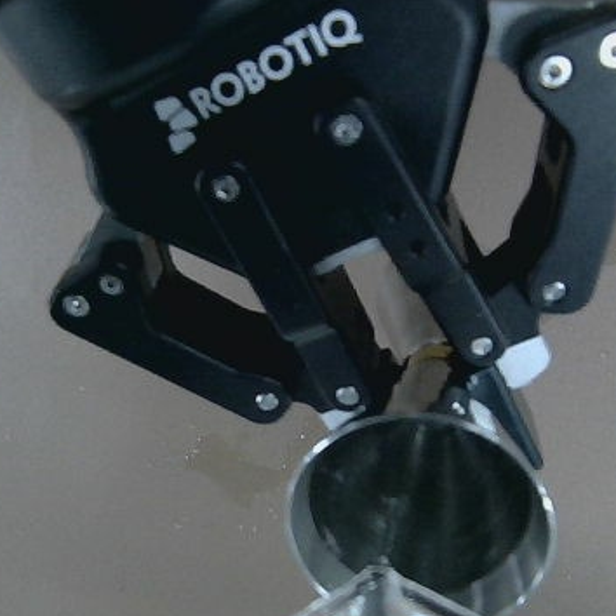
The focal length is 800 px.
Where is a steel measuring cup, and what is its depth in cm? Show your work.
Position in the image: (420, 519)
Opposite edges: (291, 490), (555, 529)
Apparent span = √((555 - 291)² + (529 - 490)²) = 267 px
True span ≈ 5.7 cm
Distance from the camera = focal length · true span / apparent span = 800 · 5.7 / 267 = 17.1 cm
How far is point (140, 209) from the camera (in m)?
0.160
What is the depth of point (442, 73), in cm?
13.8
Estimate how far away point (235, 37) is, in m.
0.137
